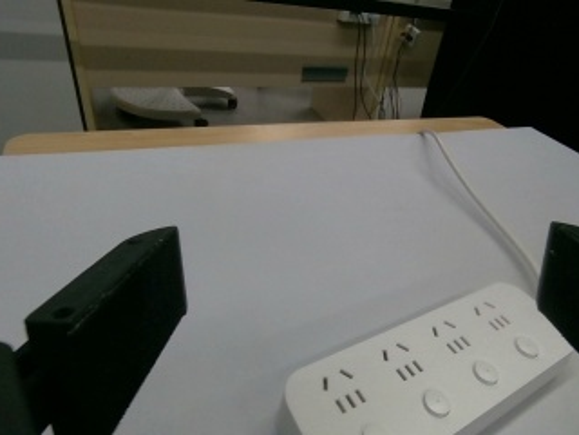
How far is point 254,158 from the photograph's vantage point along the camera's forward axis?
472 mm

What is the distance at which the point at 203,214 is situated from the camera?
37.3 cm

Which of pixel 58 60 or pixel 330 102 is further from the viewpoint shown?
pixel 330 102

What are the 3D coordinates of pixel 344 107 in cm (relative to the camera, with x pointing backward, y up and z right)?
(-183.1, 51.4, 26.2)

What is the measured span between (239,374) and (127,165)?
0.276 meters

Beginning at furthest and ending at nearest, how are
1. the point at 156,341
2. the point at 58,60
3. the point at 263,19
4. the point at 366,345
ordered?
the point at 263,19, the point at 58,60, the point at 366,345, the point at 156,341

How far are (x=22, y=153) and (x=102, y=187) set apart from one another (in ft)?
0.442

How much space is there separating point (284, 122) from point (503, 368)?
1949 millimetres

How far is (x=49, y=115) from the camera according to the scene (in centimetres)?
133.8

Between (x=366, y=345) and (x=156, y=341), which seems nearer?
(x=156, y=341)

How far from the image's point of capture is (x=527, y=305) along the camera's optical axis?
272 mm

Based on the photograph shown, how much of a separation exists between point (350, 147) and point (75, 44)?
3.783 feet

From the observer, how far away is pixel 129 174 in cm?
41.5

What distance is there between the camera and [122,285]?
74mm

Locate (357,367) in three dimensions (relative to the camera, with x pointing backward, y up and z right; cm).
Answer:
(-21.9, -8.5, 3.9)

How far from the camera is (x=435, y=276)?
33.4cm

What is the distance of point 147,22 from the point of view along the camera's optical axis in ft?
4.290
